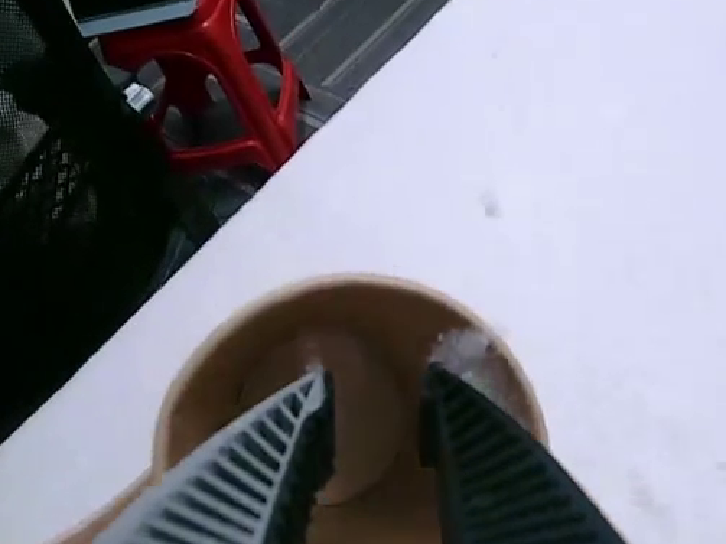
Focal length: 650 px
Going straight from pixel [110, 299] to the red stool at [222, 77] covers 61.1 centimeters.
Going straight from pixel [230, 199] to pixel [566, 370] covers 113.8 centimeters.
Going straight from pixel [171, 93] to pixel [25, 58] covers 85.8 centimeters.
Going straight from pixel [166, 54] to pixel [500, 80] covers 87.3 centimeters.
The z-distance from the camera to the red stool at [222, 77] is 121.0 centimeters.
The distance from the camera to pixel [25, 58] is 61.2 centimeters.
